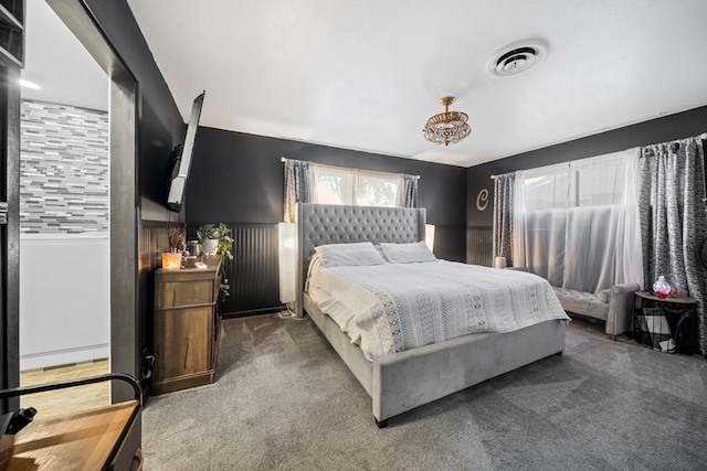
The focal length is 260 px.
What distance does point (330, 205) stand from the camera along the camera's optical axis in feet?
13.2

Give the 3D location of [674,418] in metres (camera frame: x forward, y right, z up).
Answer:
(1.71, 2.09, -1.19)

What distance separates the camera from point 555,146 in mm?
4074

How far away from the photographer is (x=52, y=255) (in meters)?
2.24

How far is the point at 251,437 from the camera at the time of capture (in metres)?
1.56

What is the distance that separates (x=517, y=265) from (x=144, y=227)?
16.3 ft

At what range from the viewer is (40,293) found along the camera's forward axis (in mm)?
2209

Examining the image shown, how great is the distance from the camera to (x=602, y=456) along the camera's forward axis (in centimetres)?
144

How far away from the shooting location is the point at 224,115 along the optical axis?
318cm

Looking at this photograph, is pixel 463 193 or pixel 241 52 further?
pixel 463 193

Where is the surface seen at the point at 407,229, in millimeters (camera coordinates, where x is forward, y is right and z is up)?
(4602, 936, 97)

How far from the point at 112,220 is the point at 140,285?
457mm

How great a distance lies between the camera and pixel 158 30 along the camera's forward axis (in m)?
1.82

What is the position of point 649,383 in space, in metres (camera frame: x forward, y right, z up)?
(2.12, 2.38, -1.19)

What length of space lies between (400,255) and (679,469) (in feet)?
9.35

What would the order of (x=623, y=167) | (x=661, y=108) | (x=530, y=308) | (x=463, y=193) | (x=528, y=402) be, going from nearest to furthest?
(x=528, y=402)
(x=530, y=308)
(x=661, y=108)
(x=623, y=167)
(x=463, y=193)

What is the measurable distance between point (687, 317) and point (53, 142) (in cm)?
628

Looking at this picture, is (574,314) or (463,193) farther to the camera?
(463,193)

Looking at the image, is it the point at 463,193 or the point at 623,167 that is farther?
the point at 463,193

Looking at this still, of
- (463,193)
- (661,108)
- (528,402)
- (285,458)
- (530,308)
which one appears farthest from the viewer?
(463,193)

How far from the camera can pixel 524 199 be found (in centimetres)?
445

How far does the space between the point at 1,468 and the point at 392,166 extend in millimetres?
4792

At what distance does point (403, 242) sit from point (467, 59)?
2903 mm
